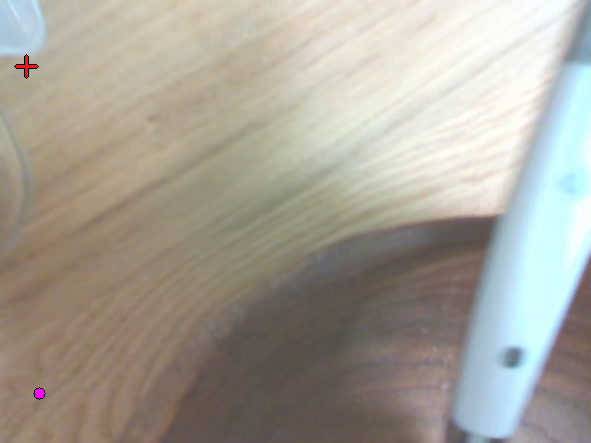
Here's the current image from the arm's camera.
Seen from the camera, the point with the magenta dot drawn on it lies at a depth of 179 millimeters.
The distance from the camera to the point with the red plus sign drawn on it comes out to 177 millimeters.
